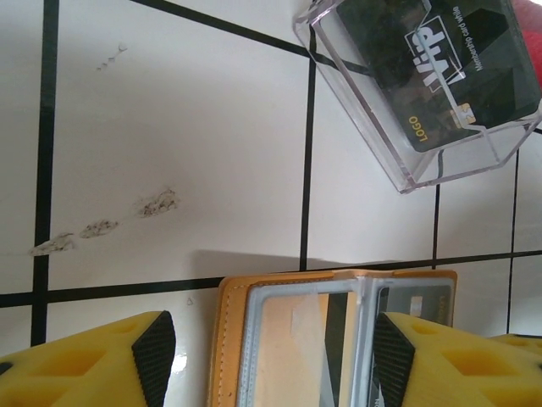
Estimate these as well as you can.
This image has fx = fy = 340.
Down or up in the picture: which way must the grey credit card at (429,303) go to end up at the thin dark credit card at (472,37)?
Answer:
Up.
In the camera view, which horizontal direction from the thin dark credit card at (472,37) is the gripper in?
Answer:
Left.
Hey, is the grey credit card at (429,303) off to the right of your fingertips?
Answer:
Yep.
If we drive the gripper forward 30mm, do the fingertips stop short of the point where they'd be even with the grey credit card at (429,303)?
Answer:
Yep.
